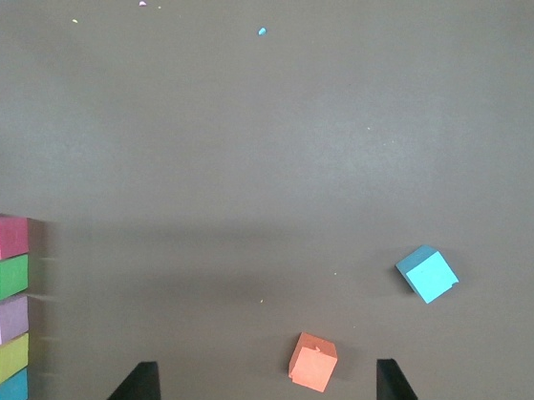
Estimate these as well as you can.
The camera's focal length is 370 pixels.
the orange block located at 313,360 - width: 2.6 in.
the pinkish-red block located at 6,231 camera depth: 22.1 in.
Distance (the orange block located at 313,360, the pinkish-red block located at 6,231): 20.2 in.
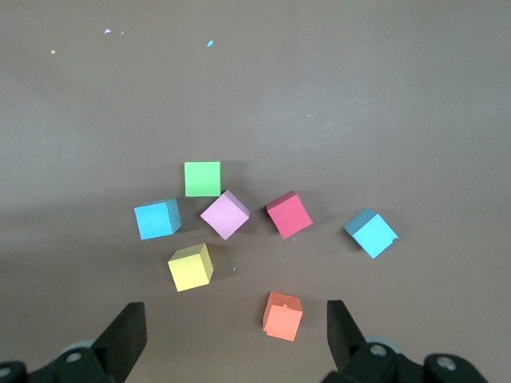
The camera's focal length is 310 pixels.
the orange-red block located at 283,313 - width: 2.5 in.
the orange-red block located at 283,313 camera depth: 22.3 in.
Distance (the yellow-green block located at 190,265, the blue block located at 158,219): 3.9 in.
